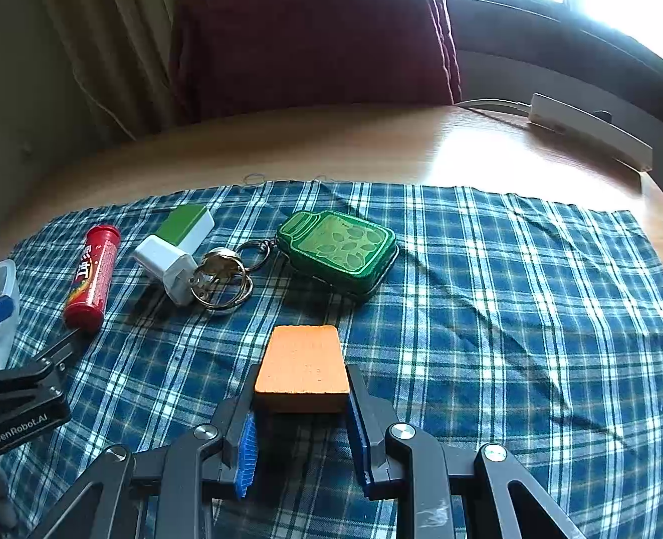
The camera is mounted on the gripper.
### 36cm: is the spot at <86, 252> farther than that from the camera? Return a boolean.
false

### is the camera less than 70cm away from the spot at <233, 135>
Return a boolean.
true

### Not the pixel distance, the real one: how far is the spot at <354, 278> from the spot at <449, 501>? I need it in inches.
That's roughly 4.3in.

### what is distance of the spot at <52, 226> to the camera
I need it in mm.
Close to 283mm.

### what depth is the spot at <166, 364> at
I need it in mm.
Around 141mm.

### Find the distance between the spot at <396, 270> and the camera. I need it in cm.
The spot at <396, 270> sits about 17.1cm away.

